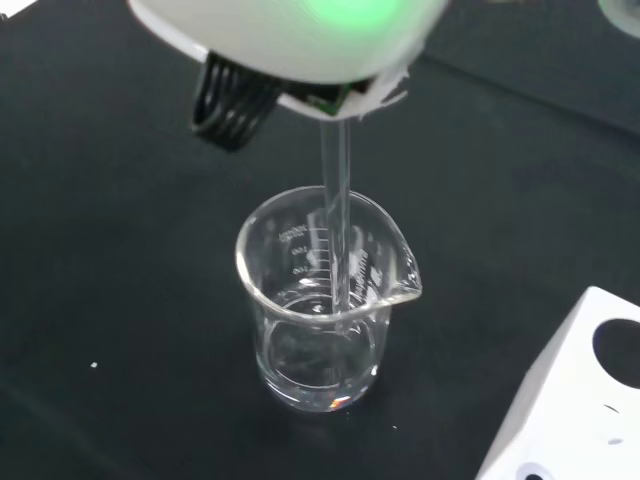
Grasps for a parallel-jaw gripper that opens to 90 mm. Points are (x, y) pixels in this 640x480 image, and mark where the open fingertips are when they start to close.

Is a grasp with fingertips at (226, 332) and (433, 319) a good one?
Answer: Yes

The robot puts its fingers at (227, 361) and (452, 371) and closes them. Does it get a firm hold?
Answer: No

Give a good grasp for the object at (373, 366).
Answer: [[223, 286], [430, 291]]

